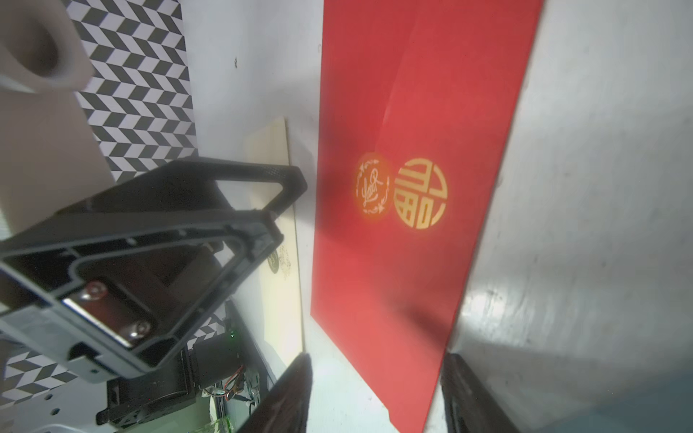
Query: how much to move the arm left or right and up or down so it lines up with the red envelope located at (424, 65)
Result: Right: 21 mm; up: 97 mm.
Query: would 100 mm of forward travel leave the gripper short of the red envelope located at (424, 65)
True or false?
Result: False.
